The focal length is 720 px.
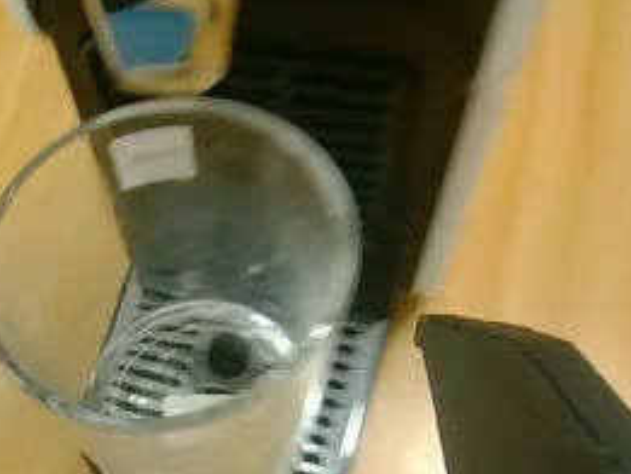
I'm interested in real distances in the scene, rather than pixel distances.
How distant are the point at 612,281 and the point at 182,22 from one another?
19.6 centimetres

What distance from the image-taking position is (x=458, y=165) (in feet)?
0.614

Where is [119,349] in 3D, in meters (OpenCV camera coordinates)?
(-0.058, 0.033, 0.213)

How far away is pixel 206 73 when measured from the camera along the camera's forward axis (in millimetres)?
113

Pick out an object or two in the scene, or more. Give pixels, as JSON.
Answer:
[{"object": "glass tumbler", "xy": [175, 298]}]

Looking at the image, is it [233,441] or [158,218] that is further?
[158,218]

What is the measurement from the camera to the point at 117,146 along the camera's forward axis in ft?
0.510

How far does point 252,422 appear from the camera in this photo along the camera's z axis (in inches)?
5.30

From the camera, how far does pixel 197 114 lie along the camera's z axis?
0.500 feet

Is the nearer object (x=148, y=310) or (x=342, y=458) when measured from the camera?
(x=342, y=458)

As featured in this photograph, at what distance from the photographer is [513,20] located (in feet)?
0.464

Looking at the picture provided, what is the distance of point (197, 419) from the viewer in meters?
0.123

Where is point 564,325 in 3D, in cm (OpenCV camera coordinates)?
(7.8, 3.0, 25.2)

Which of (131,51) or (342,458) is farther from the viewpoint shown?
(342,458)

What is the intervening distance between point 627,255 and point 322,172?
160 millimetres

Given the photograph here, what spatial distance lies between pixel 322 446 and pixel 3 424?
0.365 ft

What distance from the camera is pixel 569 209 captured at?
0.277 m
